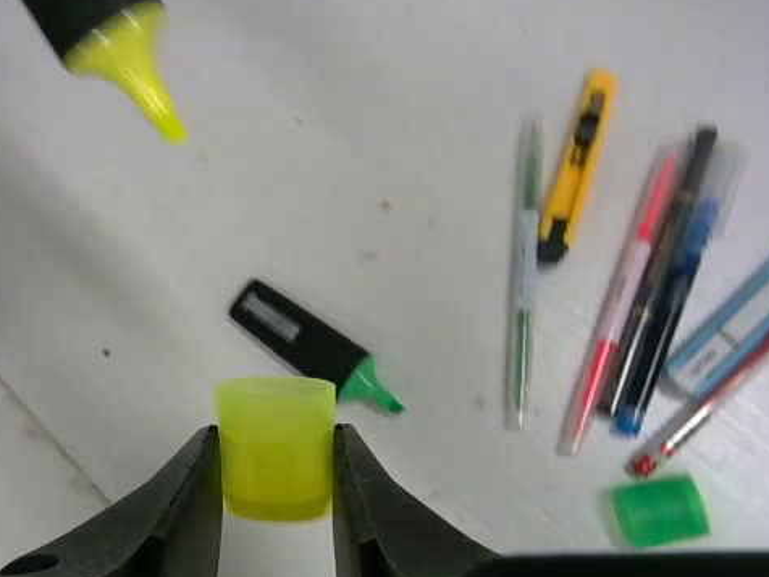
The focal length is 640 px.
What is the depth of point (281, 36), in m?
0.355
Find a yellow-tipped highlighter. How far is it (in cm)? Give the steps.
Position in the image: (99, 12)
Edges: (68, 68), (163, 8)
Span in the image = √((163 − 68)² + (68 − 8)²) = 112 px
True span ≈ 2.6 cm
Depth = focal length × true span / span in the image = 640 × 2.6 / 112 = 14.9 cm
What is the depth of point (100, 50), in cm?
14.0
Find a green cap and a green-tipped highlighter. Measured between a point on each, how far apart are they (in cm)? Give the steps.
Green cap: pixel (659, 513), depth ≈ 26.1 cm
Green-tipped highlighter: pixel (296, 336), depth ≈ 30.8 cm
Difference in the image plane ≈ 16.7 cm
Depth difference = 30.8 − 26.1 = 4.7 cm
Total distance = √(difference in the image plane² + depth difference²) = √(16.7² + 4.7²) = 17.3 cm
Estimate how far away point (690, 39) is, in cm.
30.5
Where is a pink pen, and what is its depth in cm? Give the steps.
Position in the image: (638, 251)
Edges: (564, 452), (673, 150)
Span in the image = √((673 − 564)² + (452 − 150)²) = 321 px
True span ≈ 15.0 cm
Depth = focal length × true span / span in the image = 640 × 15.0 / 321 = 29.9 cm
